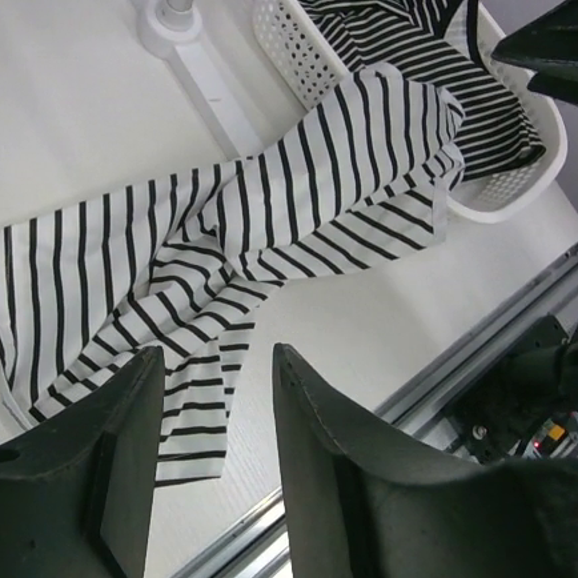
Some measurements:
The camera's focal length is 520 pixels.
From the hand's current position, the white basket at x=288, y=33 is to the right.
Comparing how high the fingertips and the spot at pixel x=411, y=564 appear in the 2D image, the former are higher.
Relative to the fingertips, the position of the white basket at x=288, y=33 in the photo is higher.
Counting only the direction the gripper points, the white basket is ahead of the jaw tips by 41.4 cm.
